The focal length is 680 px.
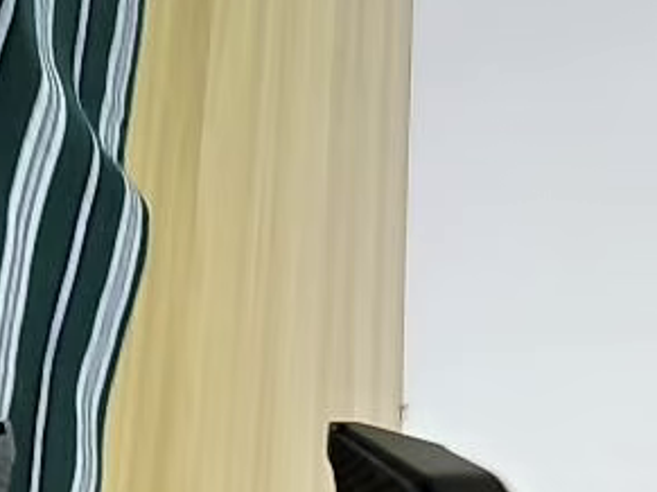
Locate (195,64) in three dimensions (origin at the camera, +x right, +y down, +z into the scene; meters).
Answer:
(-0.057, -0.077, 0.307)

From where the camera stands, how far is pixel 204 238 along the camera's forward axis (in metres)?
0.296

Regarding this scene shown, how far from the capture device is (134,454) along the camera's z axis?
0.220m

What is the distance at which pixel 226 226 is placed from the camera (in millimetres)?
318

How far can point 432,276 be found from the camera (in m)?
0.720

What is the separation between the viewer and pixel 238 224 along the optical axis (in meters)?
0.329

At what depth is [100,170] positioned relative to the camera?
218 mm

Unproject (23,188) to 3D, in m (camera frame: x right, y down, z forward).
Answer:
(-0.082, -0.017, 0.181)

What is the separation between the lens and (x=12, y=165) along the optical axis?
0.177 metres

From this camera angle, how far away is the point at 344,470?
3.67 inches

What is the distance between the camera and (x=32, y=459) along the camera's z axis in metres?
0.174
